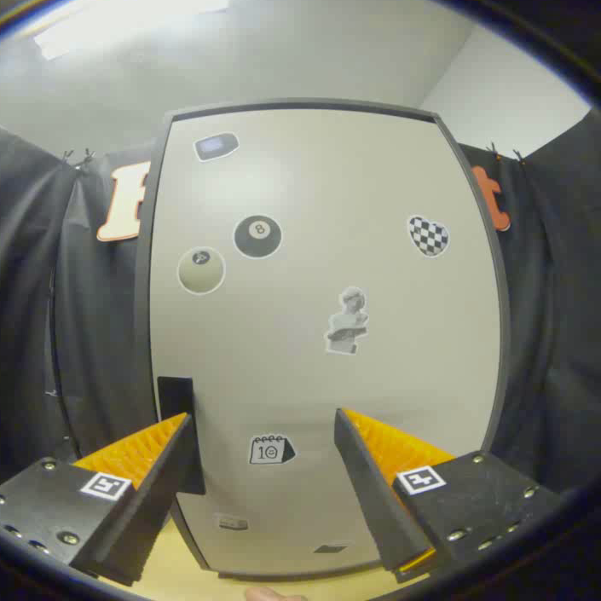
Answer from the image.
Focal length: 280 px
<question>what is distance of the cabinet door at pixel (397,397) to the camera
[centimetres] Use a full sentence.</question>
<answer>The cabinet door at pixel (397,397) is at a depth of 20.6cm.</answer>
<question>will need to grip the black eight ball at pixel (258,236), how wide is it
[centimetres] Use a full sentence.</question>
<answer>Edge to edge, the black eight ball at pixel (258,236) spans 4.0cm.</answer>
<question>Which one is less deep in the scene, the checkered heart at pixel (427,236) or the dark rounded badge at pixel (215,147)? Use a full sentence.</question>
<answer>Between the checkered heart at pixel (427,236) and the dark rounded badge at pixel (215,147), the one more in the foreground is the checkered heart.</answer>
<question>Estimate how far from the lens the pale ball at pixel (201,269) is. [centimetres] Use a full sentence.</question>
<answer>The camera sees the pale ball at pixel (201,269) at a depth of 23.4cm.</answer>
